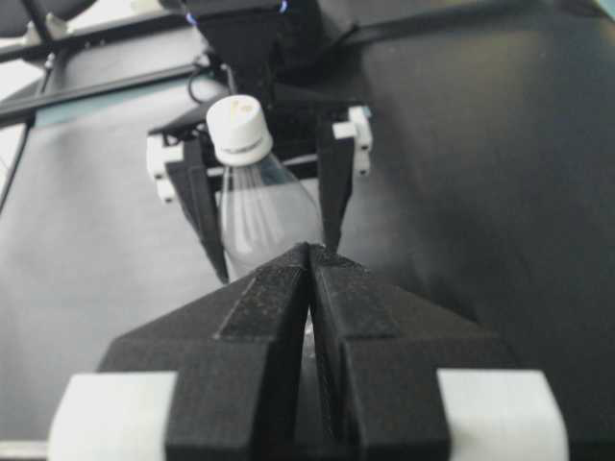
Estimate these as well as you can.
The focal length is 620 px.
Figure out whether pixel 314,412 or pixel 342,269 is nearer the camera.
=> Pixel 342,269
Pixel 342,269 to pixel 314,412, how far?
=> 31.5 cm
I'd like the distance from the camera to pixel 394,131.
=> 61.4 cm
Work out how far pixel 93,233 is from the camera's viewpoint.
=> 58.6 cm
depth of pixel 381,178
=> 57.2 cm
What is the true 3D distance from pixel 26,254 to pixel 93,233?
=> 6.5 cm
Could you tell me how far apart pixel 91,159 and pixel 394,131 really are?
=> 32.1 cm
